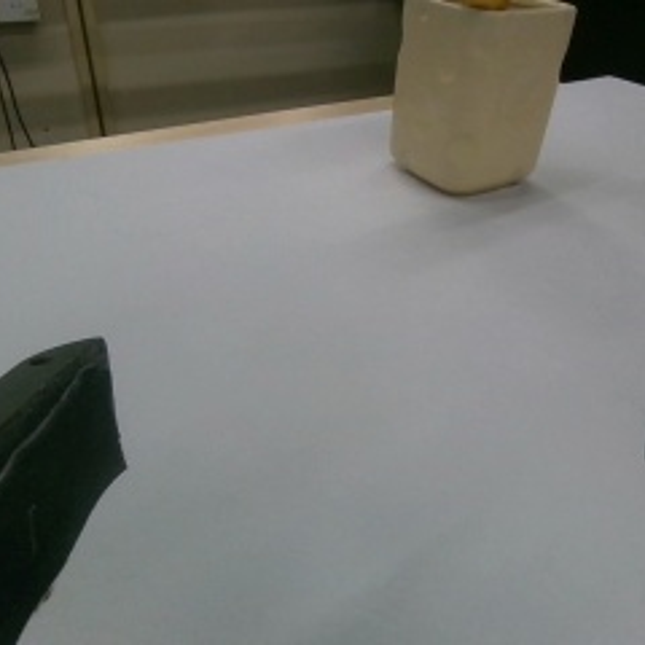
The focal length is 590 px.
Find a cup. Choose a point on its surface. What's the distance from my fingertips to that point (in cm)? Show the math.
Where the fingertips would meet: pixel (372, 361), depth ≈ 11.4 cm
Cup: pixel (479, 92), depth ≈ 33.1 cm
Ahead = object depth − fingertip depth = 33.1 − 11.4 = 21.7 cm
Right of the fingertips ≈ 7.9 cm
Down from the fingertips ≈ -13.9 cm
Total distance = √(ahead² + right² + down²) = √(21.7² + 7.9² + (-13.9)²) = 27.0 cm
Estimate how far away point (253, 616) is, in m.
0.154
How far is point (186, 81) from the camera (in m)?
1.497
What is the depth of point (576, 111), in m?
0.545
